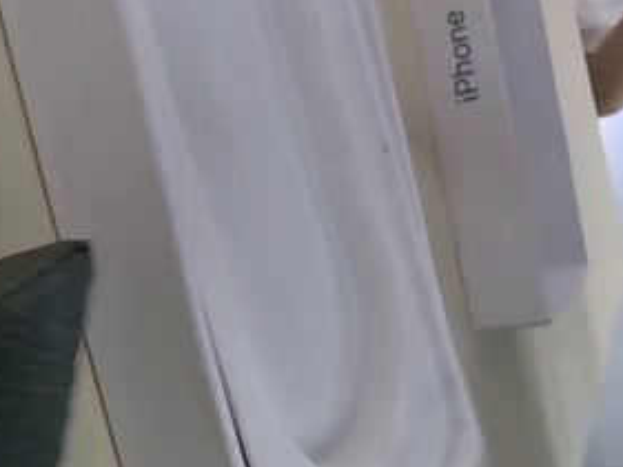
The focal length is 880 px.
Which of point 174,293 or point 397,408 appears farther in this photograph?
point 397,408

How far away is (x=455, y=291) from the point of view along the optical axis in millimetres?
314

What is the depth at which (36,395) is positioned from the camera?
0.081 meters

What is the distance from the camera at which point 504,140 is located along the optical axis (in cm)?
31.9

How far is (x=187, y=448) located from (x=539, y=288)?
0.230 meters

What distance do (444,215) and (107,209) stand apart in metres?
0.211

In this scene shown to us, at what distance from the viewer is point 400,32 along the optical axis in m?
0.305

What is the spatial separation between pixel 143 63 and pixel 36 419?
0.053 meters

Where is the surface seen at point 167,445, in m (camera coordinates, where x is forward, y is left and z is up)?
(0.119, 0.019, -0.029)

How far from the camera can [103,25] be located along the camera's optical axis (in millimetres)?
115

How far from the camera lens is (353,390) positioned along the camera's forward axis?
187 mm

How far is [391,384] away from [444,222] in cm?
13.2

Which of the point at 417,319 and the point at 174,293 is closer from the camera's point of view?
the point at 174,293

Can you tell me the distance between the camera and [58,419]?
0.088 meters

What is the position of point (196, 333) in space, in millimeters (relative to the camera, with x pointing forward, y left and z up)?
(115, 15, -13)

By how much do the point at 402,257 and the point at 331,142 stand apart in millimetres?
33

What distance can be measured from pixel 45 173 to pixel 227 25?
0.064 m

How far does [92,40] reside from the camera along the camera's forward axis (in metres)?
0.116

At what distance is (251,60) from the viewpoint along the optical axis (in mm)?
178

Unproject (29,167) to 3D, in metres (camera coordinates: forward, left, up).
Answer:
(0.120, 0.039, 0.009)
